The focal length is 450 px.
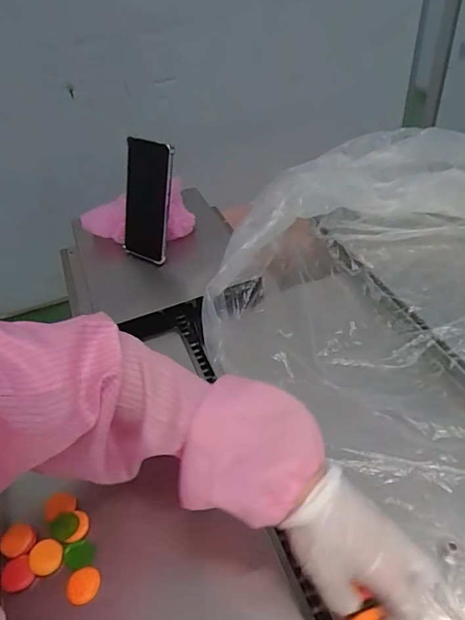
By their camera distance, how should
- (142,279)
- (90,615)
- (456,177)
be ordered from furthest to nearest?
(142,279) → (456,177) → (90,615)

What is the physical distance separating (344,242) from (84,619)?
1.710 feet

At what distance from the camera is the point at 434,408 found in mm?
476

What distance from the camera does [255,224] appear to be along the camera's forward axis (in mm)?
605

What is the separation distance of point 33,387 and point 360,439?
30.7cm

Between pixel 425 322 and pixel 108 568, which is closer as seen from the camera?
pixel 108 568

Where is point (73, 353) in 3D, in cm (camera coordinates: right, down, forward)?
(-11.8, 3.2, 33.6)

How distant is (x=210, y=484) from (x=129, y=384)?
102 mm

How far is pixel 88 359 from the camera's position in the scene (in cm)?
34.8

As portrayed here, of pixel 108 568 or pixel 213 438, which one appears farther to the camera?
pixel 108 568

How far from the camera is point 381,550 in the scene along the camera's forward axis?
0.974 ft

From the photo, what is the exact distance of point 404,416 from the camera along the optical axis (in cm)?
47.1

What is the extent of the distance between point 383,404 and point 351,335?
0.10 m

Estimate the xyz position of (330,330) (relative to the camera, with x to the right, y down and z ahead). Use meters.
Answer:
(0.122, 0.025, 0.563)

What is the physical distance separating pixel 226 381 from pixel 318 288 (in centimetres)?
30.7

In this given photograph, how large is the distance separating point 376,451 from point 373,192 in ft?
1.27

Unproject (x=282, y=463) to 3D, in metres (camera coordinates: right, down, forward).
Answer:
(0.032, 0.100, 0.295)

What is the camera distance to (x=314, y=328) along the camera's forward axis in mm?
569

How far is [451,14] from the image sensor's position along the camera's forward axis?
1.62 m

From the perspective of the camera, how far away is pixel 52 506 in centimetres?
42.5

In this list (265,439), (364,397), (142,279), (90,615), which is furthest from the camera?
(142,279)

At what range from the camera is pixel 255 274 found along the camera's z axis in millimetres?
621

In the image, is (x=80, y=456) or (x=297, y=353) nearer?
(x=80, y=456)
